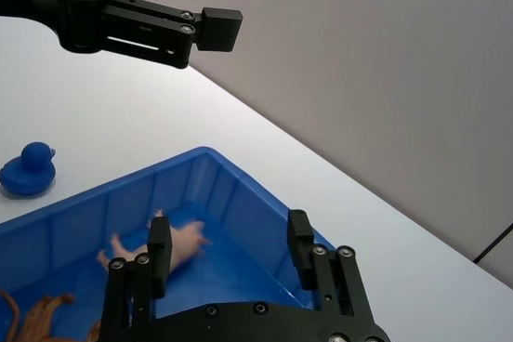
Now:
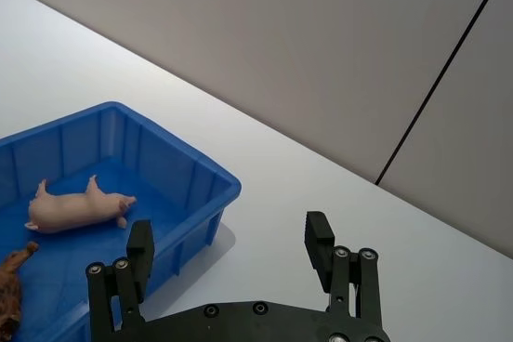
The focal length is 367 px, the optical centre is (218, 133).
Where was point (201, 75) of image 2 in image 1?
[280, 112]
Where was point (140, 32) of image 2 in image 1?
[219, 58]
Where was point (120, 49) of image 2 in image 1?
[195, 73]
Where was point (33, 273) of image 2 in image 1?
out of view
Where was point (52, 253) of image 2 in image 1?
hidden
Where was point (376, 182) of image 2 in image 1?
[475, 260]
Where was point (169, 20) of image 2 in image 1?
[253, 51]
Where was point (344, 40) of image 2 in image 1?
[460, 102]
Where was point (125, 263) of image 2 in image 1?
on the gripper
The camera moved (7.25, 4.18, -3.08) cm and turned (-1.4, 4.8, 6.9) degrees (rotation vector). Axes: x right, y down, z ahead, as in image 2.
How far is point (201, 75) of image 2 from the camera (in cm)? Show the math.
In image 1: (280, 112)
Lens distortion: small
With the camera's turn undone = (280, 112) rotated by (1.4, -4.8, -6.9) degrees = (245, 98)
Shift in x = 245 − 201 = 44 px
Pixels from centre = 245 − 218 = 27 px
Depth = (focal length × move right − pixels from centre × move ahead) / shift = (367 × 7.25 − 27 × (-3.08)) / 44 = (2660.75 − (-83.16)) / 44 = 2743.91 / 44 = 62.4 cm
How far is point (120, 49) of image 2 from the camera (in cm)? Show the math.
In image 1: (195, 73)
Lens distortion: small
With the camera's turn undone = (195, 73) rotated by (1.4, -4.8, -6.9) degrees = (156, 68)
Shift in x = 156 − 120 = 36 px
Pixels from centre = 156 − 218 = -62 px
Depth = (focal length × move right − pixels from centre × move ahead) / shift = (367 × 7.25 − (-62) × (-3.08)) / 36 = (2660.75 − 190.96) / 36 = 2469.79 / 36 = 68.6 cm
